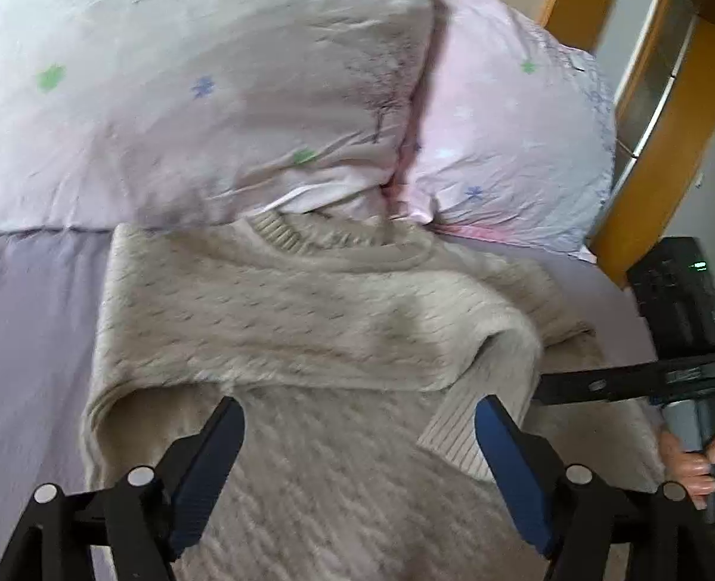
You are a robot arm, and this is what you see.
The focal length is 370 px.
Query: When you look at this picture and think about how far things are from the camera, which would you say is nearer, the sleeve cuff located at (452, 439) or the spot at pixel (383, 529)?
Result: The spot at pixel (383, 529).
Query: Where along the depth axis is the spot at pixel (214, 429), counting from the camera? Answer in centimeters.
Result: 8.7 centimeters.
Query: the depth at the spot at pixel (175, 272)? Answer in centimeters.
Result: 25.5 centimeters.
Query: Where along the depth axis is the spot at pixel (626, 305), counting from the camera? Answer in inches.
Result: 20.6 inches.
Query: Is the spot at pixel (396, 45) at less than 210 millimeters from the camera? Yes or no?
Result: No.
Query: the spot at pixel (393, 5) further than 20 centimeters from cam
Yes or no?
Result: Yes.
